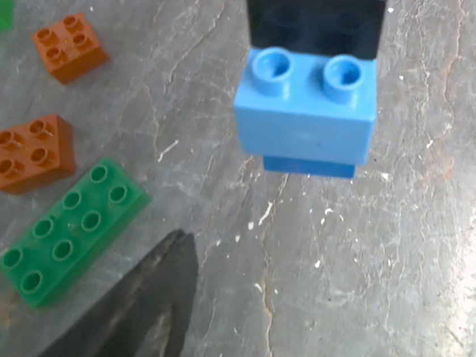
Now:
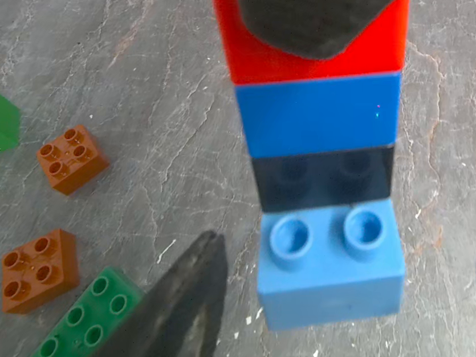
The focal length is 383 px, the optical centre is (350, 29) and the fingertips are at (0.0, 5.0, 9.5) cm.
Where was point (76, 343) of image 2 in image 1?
[72, 225]
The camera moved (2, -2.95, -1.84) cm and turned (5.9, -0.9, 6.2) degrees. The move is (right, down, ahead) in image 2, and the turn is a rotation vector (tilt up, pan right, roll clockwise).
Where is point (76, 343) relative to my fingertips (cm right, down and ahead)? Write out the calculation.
In image 1: (72, 225)
Lens distortion: small, but non-square pixels can throw off triangulation
Estimated depth: about 21.2 cm
Right of the camera: about -15.2 cm
Down from the camera: about 16.3 cm
From the fingertips = (right, down, depth) - fingertips = (-15.2, 16.3, 21.2) - (0.0, 5.0, 9.5) = (-15.2, 11.3, 11.7) cm
Between the fingers? no
